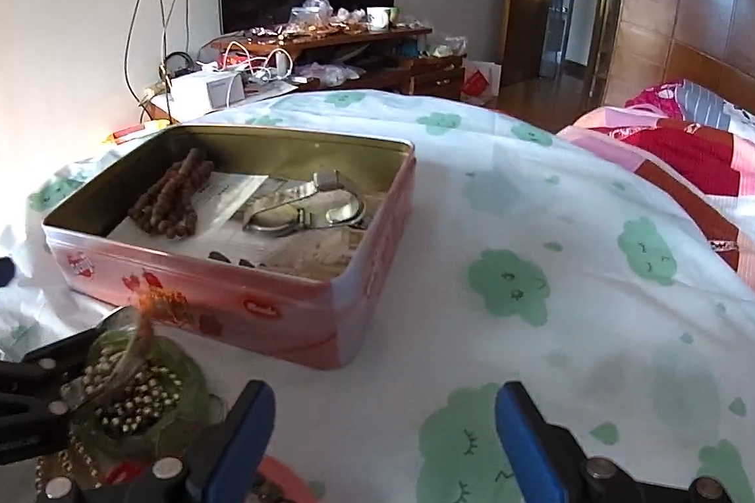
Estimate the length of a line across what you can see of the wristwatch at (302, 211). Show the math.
Real span ≈ 3.0 cm
Edges: (298, 183), (306, 229)
Span in the image = √((306 - 298)² + (229 - 183)²) = 47 px
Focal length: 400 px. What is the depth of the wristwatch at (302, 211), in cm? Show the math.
Distance = focal length × real span / span in the image = 400 × 3.0 / 47 = 25.5 cm
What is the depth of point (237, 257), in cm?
22.8
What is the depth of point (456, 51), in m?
1.696
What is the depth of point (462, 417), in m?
0.154
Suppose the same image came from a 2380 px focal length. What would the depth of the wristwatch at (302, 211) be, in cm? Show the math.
Distance = focal length × real span / span in the image = 2380 × 3.0 / 47 = 151.9 cm
